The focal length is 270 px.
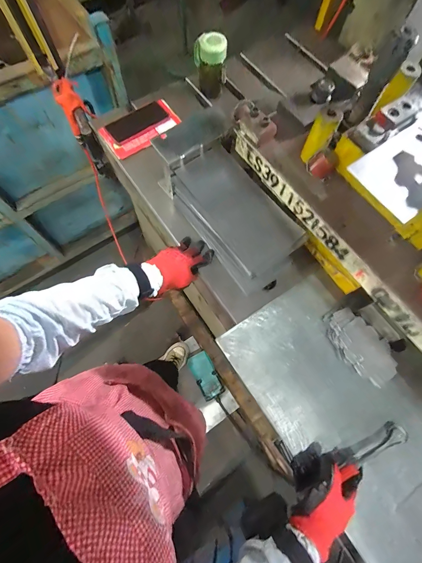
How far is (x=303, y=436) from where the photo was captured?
1.608 ft

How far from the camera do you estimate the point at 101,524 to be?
183 mm

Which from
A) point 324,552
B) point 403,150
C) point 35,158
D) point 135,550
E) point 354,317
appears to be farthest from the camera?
point 35,158

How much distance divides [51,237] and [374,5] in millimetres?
1563

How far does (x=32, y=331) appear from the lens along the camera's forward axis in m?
0.317

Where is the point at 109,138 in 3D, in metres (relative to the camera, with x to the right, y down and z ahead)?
(-0.264, -0.374, 0.717)

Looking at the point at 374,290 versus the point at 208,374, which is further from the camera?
the point at 208,374

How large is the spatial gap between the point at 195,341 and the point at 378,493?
964mm

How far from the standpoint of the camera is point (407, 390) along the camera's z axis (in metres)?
0.512

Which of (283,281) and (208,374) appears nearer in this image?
(283,281)

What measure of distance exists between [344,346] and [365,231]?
217 millimetres

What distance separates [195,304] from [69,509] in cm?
111.6

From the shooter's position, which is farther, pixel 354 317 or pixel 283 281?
pixel 283 281

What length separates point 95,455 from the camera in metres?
0.216

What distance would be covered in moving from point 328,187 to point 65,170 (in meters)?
1.083

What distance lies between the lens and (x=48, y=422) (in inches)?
8.44

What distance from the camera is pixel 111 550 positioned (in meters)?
0.177

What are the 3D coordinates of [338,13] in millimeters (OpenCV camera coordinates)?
(467, -980, 1001)

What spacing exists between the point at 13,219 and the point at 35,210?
96 mm

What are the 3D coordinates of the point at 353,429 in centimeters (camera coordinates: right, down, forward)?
(25.7, 26.7, 49.4)

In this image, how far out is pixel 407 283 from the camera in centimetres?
46.1

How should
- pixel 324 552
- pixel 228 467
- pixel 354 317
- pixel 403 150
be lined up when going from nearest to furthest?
pixel 324 552 < pixel 403 150 < pixel 354 317 < pixel 228 467

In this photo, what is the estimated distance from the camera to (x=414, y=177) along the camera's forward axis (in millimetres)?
430
